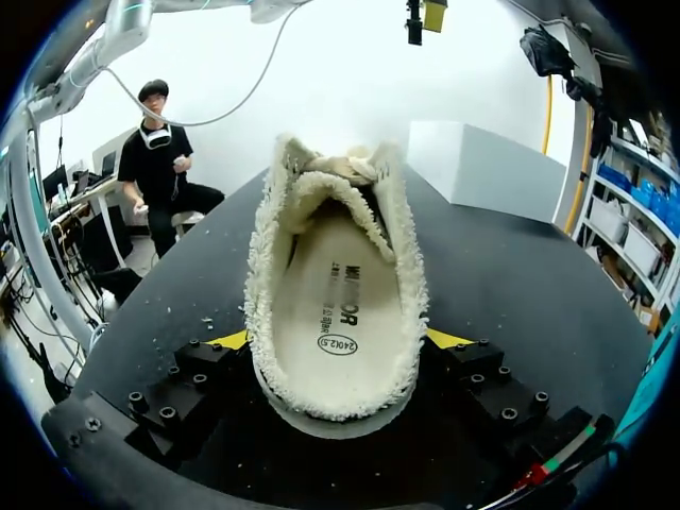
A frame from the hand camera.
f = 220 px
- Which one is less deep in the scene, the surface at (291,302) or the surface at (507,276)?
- the surface at (291,302)
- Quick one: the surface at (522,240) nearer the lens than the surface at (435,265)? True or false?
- false
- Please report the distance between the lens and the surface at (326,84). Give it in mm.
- ~1149 millimeters
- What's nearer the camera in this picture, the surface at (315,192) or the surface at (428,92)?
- the surface at (315,192)
